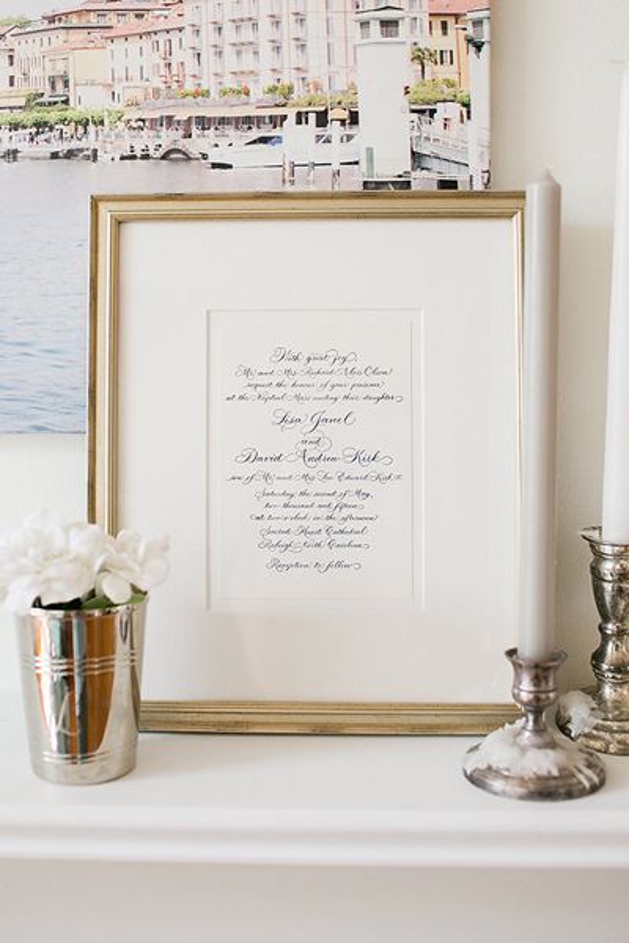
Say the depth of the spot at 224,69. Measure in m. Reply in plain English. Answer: Seen from the camera, the spot at 224,69 lies at a depth of 1.086 metres.
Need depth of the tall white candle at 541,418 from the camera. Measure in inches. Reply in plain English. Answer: Relative to the camera, the tall white candle at 541,418 sits at a depth of 36.7 inches.
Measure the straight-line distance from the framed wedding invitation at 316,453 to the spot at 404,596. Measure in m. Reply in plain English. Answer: The real-world distance between the framed wedding invitation at 316,453 and the spot at 404,596 is approximately 0.104 metres.
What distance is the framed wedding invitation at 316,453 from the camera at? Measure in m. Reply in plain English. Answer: In this image, the depth of the framed wedding invitation at 316,453 is roughly 1.050 metres.
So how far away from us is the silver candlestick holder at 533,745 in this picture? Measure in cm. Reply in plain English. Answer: The camera is separated from the silver candlestick holder at 533,745 by 95.2 centimetres.
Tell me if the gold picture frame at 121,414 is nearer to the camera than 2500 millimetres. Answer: Yes.
